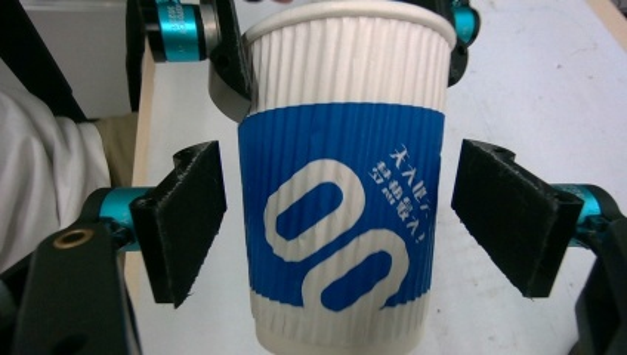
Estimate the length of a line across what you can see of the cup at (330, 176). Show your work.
Actual size ~ 5.6 cm
Opposite edges: (241, 171), (436, 184)
Size in the image = sqrt((436 - 241)**2 + (184 - 171)**2) = 195 px
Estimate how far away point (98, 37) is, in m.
1.15
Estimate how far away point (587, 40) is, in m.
0.36
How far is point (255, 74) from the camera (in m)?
0.09
